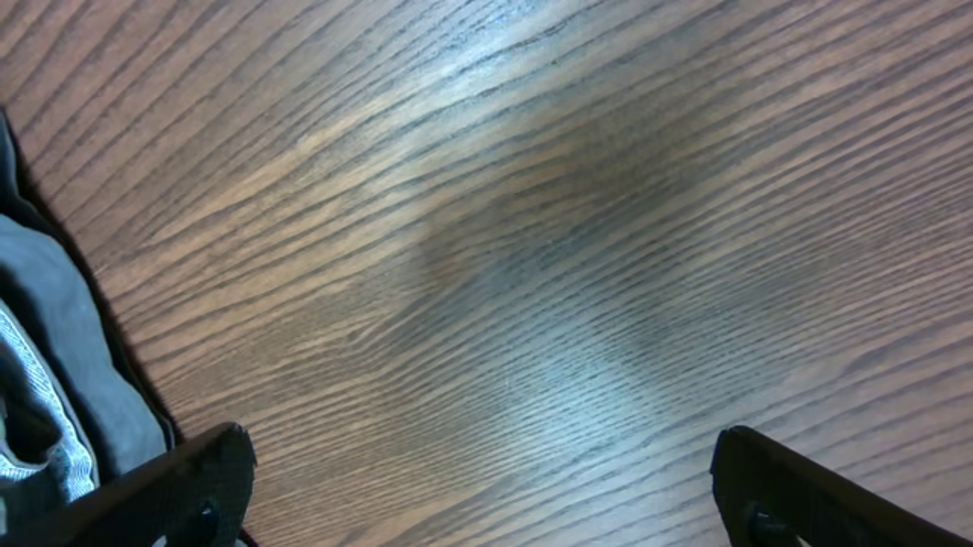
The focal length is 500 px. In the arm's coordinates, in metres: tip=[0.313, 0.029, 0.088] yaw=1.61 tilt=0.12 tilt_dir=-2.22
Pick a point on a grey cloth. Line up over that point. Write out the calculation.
Grey cloth: pixel (46, 295)
Going straight down, the gripper lands at: (508, 275)
Error right in the picture ≈ -0.205 m
Error up in the picture ≈ -0.020 m
Picture right, in the arm's axes = (cos(yaw), sin(yaw)) = (cos(1.61), sin(1.61)) = (-0.039, 0.999)
Picture up, in the arm's axes = (-sin(yaw), cos(yaw)) = (-0.999, -0.039)
Move = error right × picture right + error up × picture up = -0.205 × (-0.039, 0.999) + (-0.020) × (-0.999, -0.039) = (0.028, -0.204) m
New position = tip + move = (0.313, 0.029) + (0.028, -0.204) = (0.341, -0.175) m
Length of the move = √(0.028² + (-0.204)²) = 0.206 m
Lined up before the move (within 0.02 m)? 0.206 ≥ 0.02, so no
